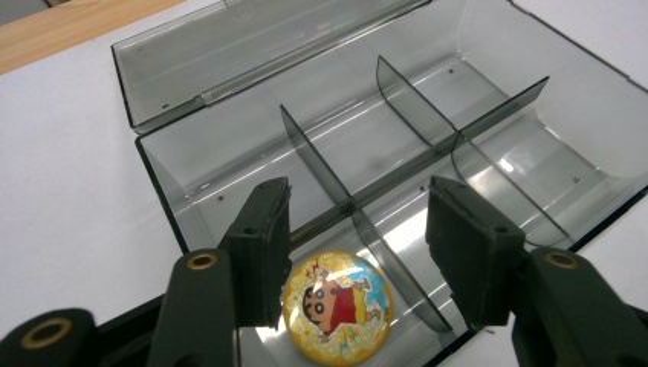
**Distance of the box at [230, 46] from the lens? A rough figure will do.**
216 mm

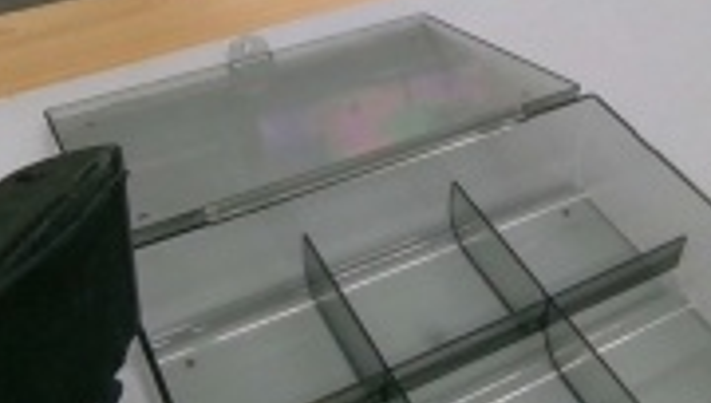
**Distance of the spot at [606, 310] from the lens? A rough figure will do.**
299 mm

